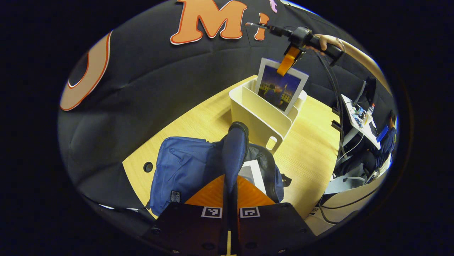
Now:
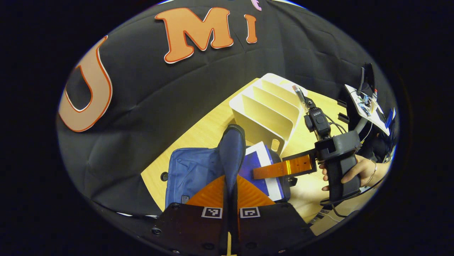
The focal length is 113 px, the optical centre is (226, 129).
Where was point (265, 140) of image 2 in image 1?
[261, 135]
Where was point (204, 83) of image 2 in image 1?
[203, 70]
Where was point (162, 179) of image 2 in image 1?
[145, 170]
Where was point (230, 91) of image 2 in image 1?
[227, 83]
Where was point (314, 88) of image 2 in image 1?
[310, 93]
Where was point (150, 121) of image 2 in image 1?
[140, 104]
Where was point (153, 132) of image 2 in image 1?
[141, 117]
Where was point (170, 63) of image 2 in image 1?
[175, 44]
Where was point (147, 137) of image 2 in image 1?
[133, 121]
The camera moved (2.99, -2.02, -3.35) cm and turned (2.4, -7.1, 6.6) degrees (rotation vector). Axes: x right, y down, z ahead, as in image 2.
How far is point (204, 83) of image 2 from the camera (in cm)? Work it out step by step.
Same point in image 1: (203, 70)
Lens distortion: too large to triangulate
Estimated depth ≈ 51.8 cm
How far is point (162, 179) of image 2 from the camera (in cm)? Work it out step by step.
Same point in image 1: (145, 170)
Lens distortion: too large to triangulate
Estimated depth ≈ 47.5 cm
